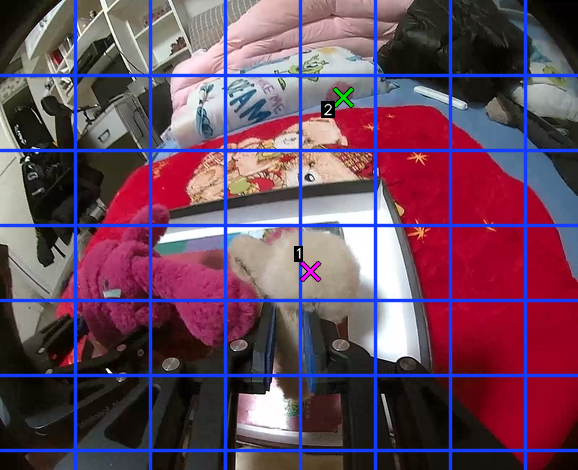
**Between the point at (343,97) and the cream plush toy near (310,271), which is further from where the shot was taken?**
the point at (343,97)

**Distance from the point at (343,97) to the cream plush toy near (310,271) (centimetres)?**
roughly 54.5 cm

